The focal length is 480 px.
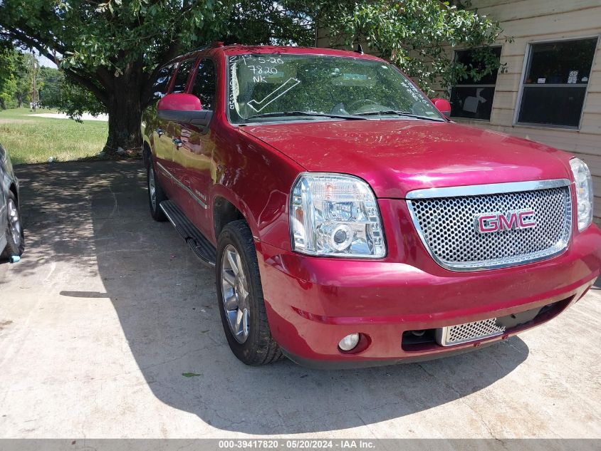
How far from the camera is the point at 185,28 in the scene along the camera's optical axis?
18.8 feet

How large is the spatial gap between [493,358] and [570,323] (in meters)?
0.97

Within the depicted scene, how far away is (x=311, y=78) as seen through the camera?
12.0ft

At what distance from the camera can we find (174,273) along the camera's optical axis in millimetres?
4425

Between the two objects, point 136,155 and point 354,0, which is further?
point 136,155

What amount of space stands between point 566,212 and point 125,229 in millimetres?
4750

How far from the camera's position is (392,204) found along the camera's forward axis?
7.25 feet

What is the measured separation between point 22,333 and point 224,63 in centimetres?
242

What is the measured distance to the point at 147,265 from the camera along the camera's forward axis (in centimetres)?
462

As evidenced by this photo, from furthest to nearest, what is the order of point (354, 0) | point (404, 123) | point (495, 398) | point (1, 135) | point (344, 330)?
point (1, 135), point (354, 0), point (404, 123), point (495, 398), point (344, 330)

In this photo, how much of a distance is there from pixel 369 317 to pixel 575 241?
1346 millimetres

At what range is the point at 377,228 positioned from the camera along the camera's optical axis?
2.22 meters

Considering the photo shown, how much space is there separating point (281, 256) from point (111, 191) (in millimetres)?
6497

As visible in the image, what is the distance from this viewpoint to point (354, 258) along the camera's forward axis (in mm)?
2186

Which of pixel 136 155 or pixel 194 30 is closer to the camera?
pixel 194 30

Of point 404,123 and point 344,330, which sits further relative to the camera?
point 404,123

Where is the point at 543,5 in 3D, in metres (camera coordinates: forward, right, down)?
(6.69, 3.41, -3.09)

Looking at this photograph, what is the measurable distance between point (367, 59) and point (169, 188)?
2.40 meters

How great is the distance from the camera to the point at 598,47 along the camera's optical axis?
19.8ft

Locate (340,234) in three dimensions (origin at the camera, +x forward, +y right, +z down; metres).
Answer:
(2.21, 0.18, 0.04)

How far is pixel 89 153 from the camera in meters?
17.0

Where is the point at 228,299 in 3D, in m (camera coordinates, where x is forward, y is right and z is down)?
(3.09, -0.47, 0.48)

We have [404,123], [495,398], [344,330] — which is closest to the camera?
[344,330]
